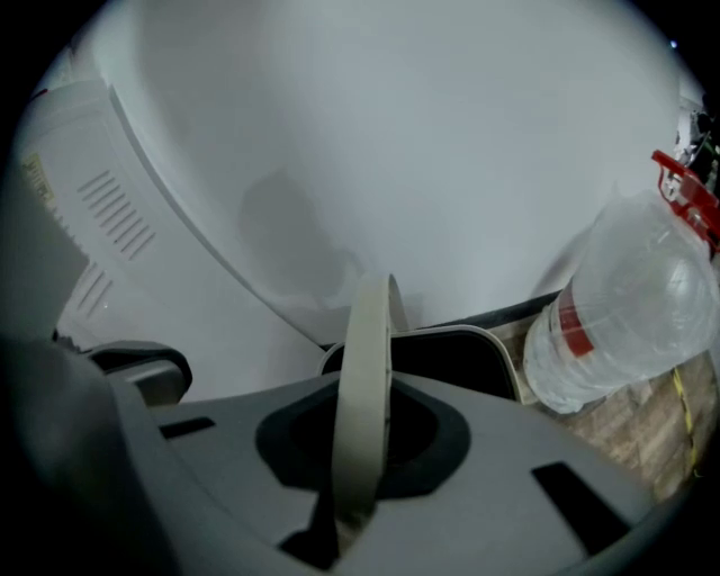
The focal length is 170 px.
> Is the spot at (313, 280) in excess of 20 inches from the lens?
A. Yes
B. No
B
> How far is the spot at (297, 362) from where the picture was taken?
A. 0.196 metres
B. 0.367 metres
B
